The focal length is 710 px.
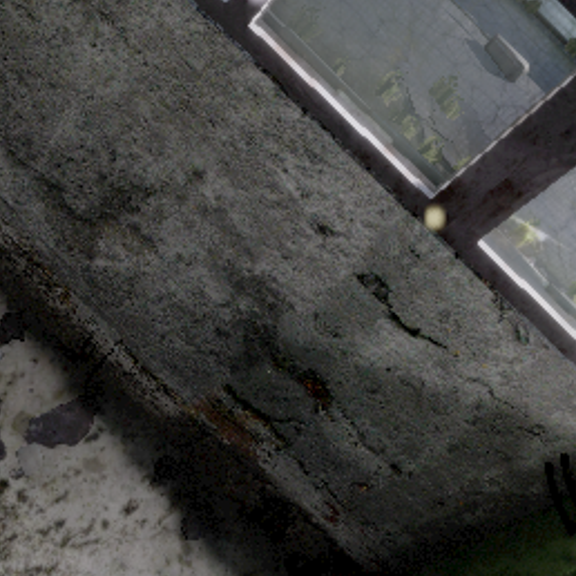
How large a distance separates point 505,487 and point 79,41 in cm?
326

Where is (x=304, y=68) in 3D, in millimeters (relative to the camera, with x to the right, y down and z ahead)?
(79, -1047, 3260)

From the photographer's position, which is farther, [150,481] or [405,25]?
[405,25]

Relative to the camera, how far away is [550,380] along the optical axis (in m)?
3.56

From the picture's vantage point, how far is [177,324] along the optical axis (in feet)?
14.7

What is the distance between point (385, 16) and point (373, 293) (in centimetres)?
819

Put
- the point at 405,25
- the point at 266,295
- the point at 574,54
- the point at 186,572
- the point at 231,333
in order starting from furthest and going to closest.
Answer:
the point at 574,54 → the point at 405,25 → the point at 186,572 → the point at 231,333 → the point at 266,295

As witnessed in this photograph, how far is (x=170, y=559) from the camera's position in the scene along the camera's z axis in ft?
15.9

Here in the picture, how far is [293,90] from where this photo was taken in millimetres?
3270

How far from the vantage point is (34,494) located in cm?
457

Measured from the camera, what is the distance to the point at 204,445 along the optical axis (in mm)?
5028

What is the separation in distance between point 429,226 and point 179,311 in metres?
1.70

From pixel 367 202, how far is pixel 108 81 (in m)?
1.49

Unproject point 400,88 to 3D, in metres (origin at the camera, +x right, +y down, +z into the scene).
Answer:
(1.60, -2.84, 9.68)

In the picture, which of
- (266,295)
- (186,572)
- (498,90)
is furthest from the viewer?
(498,90)

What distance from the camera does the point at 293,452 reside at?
4.69m

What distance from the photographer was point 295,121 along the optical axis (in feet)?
10.9

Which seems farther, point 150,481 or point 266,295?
point 150,481

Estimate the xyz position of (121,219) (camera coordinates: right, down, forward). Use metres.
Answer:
(-0.93, -0.42, 4.19)

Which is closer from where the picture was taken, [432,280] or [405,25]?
[432,280]

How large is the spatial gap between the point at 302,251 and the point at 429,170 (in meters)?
5.47

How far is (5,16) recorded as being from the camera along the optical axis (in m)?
3.70

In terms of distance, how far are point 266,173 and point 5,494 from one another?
7.75 feet
